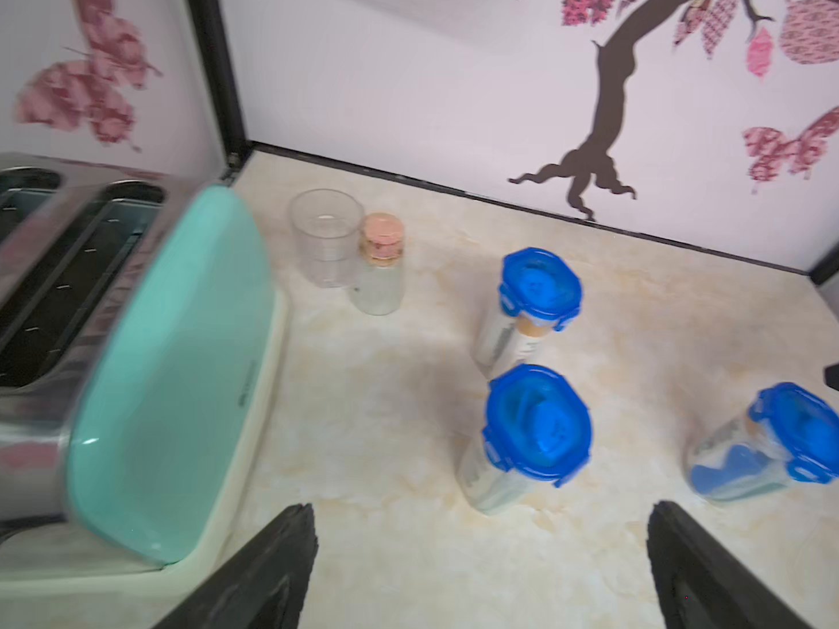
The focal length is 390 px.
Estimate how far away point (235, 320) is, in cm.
31.0
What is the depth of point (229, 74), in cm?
55.4
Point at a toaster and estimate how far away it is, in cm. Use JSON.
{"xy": [103, 302], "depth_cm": 21.3}
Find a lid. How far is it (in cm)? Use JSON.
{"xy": [540, 424], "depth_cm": 28.9}
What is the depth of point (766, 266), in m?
0.84
